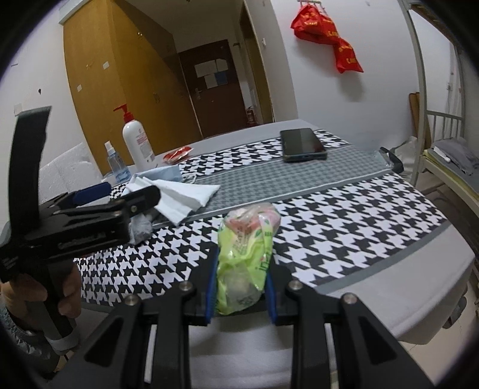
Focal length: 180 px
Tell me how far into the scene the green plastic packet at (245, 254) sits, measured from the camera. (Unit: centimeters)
9.9 cm
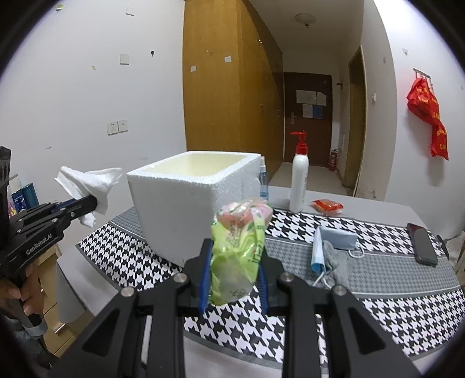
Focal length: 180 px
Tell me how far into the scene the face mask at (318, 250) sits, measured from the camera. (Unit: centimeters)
25.1 cm
